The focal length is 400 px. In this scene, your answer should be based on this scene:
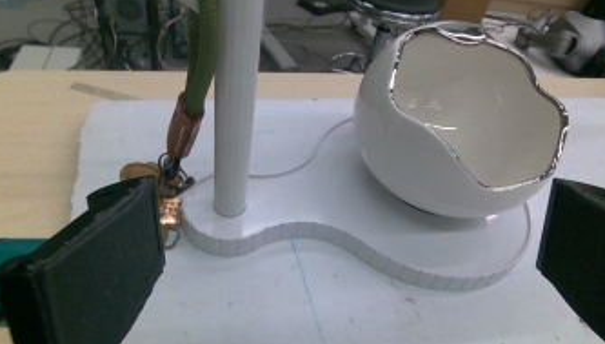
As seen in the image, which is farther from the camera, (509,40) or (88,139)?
(509,40)

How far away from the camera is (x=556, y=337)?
233 mm

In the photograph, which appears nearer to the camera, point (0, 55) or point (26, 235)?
point (26, 235)

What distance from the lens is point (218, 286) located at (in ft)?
0.732

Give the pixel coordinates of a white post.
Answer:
(238, 80)

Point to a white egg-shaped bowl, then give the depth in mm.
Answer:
(460, 117), 299 mm

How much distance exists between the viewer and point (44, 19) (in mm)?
1665

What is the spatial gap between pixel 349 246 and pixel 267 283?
0.058m

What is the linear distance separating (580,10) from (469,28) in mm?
3371

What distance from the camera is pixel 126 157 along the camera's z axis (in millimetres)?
282

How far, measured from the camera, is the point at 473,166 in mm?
287

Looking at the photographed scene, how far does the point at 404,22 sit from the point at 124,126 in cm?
110.7

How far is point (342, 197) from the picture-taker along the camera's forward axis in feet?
0.890

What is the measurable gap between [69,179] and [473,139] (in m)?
0.296

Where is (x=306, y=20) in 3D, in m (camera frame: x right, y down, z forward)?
(0.020, -0.808, 2.109)

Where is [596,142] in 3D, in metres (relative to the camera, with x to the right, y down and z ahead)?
(0.314, -0.031, 0.410)

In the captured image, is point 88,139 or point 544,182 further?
point 88,139

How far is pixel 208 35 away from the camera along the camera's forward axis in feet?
0.537

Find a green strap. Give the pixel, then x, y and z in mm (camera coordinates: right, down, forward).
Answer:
[200, 46], at (-43, -53, 167)

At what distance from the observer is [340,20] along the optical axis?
2.186 meters
